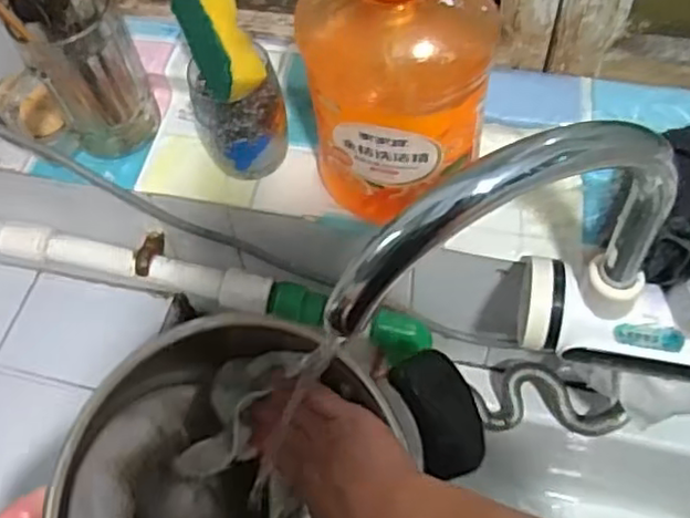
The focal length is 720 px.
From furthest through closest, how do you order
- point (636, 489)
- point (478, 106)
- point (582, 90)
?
1. point (636, 489)
2. point (582, 90)
3. point (478, 106)

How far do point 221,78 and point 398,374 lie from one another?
224 mm

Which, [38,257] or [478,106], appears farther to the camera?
[38,257]

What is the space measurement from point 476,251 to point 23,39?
1.186 ft

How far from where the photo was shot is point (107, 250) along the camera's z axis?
2.038 feet

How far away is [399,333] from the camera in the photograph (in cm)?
59.5

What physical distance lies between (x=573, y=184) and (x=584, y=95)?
7.2 centimetres

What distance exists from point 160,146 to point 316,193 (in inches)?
5.71

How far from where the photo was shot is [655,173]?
0.362m

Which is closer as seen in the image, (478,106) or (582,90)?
(478,106)

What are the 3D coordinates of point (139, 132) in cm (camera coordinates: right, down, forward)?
(-17.0, -10.5, 58.3)

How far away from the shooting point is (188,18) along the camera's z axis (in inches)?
18.70

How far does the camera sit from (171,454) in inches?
19.89

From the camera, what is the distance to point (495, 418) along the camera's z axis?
26.86 inches

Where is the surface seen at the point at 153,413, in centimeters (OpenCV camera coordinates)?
(-14.0, 11.0, 54.1)

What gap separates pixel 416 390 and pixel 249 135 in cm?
21.0

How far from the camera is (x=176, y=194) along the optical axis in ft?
1.885

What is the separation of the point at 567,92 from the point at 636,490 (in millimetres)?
509

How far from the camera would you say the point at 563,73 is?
575mm

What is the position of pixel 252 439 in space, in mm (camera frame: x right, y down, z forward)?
(-64, 121, 513)

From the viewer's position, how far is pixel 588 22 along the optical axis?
0.524 m

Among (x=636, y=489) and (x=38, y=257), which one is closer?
(x=38, y=257)

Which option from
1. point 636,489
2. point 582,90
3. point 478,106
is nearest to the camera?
point 478,106
